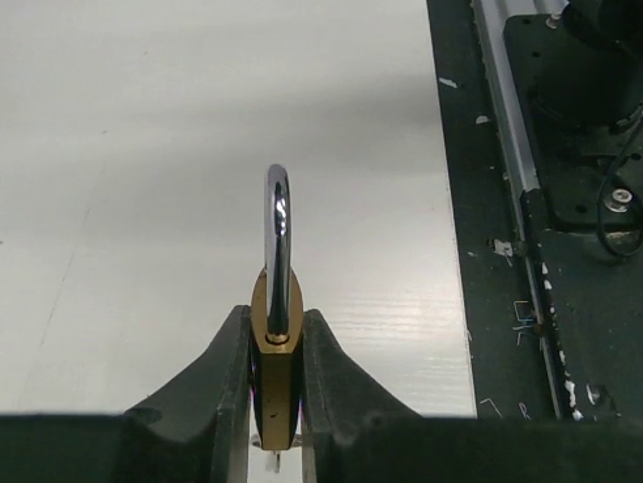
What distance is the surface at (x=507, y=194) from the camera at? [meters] Around 0.344 m.
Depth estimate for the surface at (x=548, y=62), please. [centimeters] Roughly 32.9 cm.
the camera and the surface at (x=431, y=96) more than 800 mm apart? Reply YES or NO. NO
